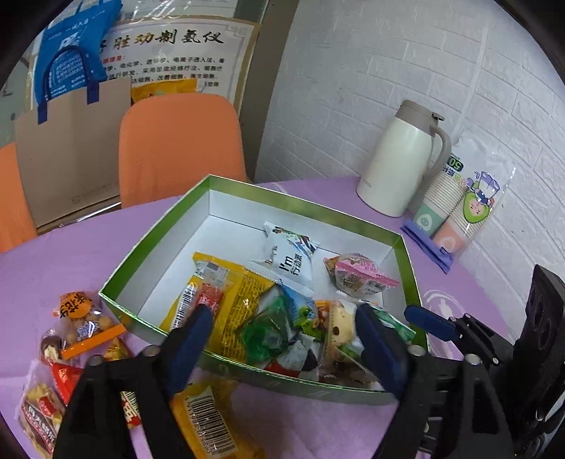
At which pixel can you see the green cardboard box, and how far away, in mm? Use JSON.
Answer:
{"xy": [304, 207], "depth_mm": 260}

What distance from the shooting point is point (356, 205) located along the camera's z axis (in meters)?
0.424

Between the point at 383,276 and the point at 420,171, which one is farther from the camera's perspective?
the point at 420,171

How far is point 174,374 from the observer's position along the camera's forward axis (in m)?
0.064

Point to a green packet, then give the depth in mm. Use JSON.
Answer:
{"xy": [265, 335], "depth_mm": 157}

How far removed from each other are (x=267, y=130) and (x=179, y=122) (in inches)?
20.58

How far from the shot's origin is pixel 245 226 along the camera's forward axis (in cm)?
29.8

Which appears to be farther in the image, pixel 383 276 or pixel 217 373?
pixel 383 276

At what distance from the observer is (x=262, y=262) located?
0.217 meters

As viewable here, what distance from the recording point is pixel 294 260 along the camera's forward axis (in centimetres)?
22.8

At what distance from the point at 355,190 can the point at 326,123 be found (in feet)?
0.973

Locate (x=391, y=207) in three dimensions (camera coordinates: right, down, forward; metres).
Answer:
(0.227, -0.085, 0.414)

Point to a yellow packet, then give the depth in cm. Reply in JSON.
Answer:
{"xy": [201, 413], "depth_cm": 10.0}

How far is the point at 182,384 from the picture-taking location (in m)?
0.067

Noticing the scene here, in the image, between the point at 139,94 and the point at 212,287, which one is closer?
the point at 212,287

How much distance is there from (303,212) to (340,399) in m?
0.209

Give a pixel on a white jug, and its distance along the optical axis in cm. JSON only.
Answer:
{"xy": [399, 159], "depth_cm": 35.1}

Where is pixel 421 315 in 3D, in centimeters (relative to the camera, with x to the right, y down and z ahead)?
(12.2, 5.9, 15.7)

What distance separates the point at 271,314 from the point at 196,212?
162 mm

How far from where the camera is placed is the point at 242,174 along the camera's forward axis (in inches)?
23.67

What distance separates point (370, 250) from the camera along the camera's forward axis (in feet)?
0.916
